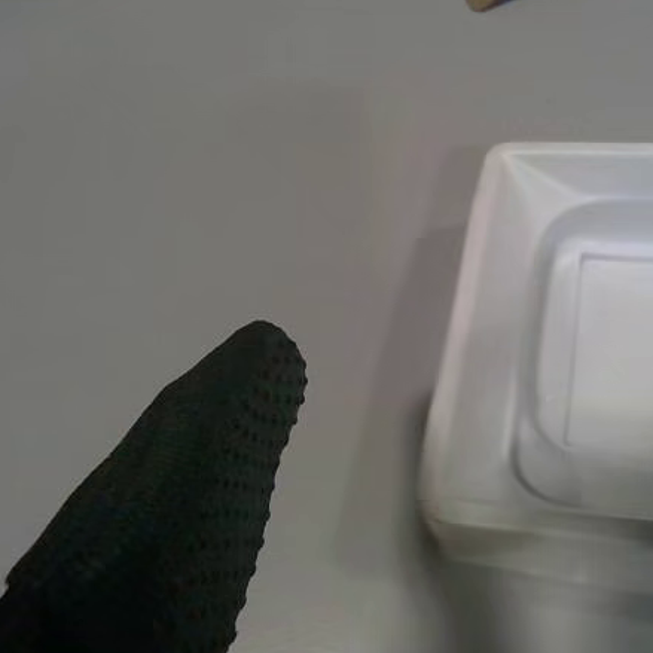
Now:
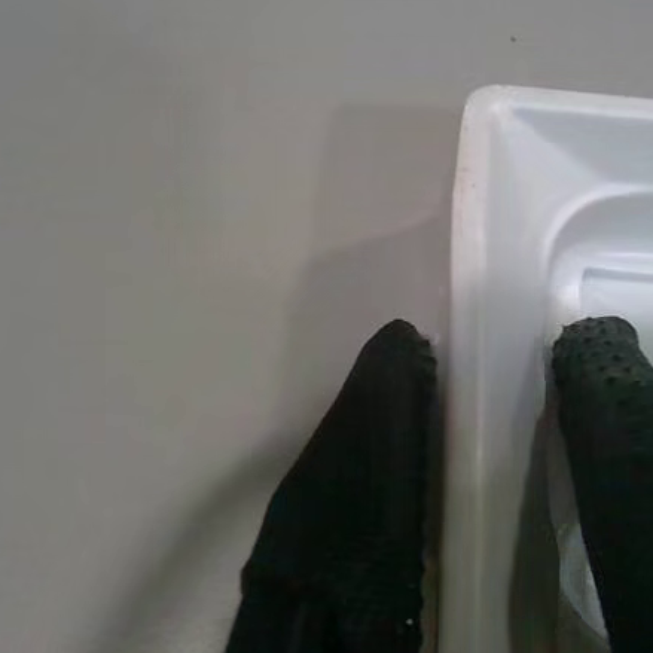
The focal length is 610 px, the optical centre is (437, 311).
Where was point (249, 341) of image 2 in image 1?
[316, 301]
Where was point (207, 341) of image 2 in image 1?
[294, 300]
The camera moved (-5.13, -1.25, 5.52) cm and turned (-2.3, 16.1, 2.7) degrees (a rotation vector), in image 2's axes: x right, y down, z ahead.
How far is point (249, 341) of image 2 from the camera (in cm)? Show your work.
Match in image 1: (316, 301)
Lens distortion: small
Corrected for the turn = (316, 301) rotated by (2.3, -16.1, -2.7) degrees = (121, 285)
Disparity in x = 121 - 249 = -128 px
Pixels from centre = 121 - 437 = -316 px
Depth = (focal length × move right - pixels from centre × move ahead) / disparity = (610 × (-5.13) - (-316) × 5.52) / (-128) = (-3129.3 - (-1744.32)) / (-128) = -1384.98 / (-128) = 10.8 cm
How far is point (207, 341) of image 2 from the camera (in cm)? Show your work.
Match in image 1: (294, 300)
Lens distortion: small
Corrected for the turn = (294, 300) rotated by (2.3, -16.1, -2.7) degrees = (93, 285)
Disparity in x = 93 - 207 = -114 px
Pixels from centre = 93 - 437 = -344 px
Depth = (focal length × move right - pixels from centre × move ahead) / disparity = (610 × (-5.13) - (-344) × 5.52) / (-114) = (-3129.3 - (-1898.88)) / (-114) = -1230.42 / (-114) = 10.8 cm
